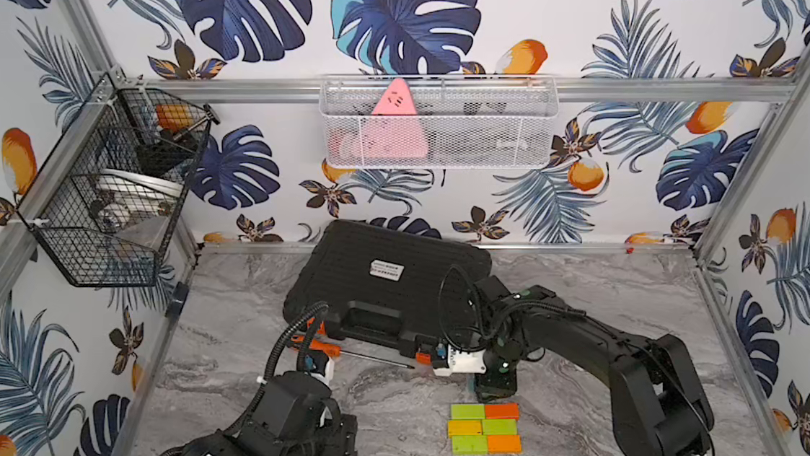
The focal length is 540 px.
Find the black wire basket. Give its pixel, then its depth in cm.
(107, 206), 84.8 cm
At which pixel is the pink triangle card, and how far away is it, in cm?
(394, 122), 94.0 cm
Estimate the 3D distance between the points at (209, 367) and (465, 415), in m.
0.50
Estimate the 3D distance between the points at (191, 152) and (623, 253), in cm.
94.0
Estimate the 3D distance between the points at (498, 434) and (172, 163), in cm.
73.5
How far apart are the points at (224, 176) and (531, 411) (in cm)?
78.8
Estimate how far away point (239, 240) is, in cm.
128.3
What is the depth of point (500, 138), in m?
0.97
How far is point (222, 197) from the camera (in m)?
1.18
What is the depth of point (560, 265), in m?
1.22
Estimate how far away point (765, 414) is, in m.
1.03
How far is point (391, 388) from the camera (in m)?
1.01
